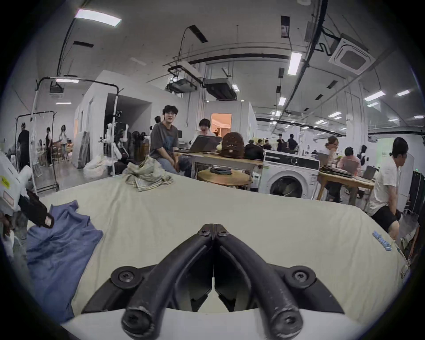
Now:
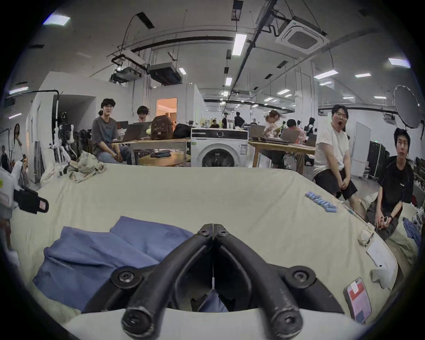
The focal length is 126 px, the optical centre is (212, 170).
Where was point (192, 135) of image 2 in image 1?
[265, 158]
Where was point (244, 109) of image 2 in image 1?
[293, 131]
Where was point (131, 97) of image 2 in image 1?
[186, 108]
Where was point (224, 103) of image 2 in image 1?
[275, 123]
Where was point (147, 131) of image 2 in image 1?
[218, 147]
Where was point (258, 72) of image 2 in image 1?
[308, 92]
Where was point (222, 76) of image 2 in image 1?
[274, 95]
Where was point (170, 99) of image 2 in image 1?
[224, 114]
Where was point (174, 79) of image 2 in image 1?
[229, 95]
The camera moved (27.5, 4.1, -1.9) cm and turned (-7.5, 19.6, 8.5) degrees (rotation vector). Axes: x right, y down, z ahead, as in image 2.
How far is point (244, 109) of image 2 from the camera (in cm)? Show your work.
Same point in image 1: (293, 131)
Lens distortion: too large to triangulate
Depth by eye ≈ 710.1 cm
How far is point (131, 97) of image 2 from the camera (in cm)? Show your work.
Same point in image 1: (186, 108)
Lens distortion: too large to triangulate
Depth by eye ≈ 453.8 cm
